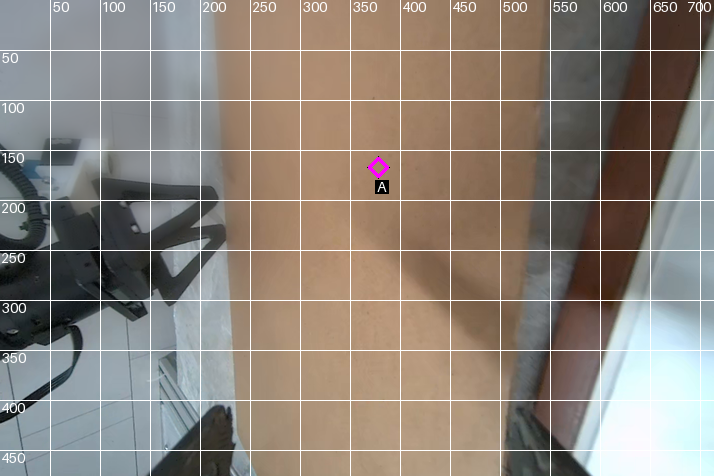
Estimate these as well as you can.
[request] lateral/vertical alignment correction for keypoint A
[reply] 0.1 in to the right, then 1.7 in up.
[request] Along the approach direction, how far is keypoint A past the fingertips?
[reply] 3.2 in.
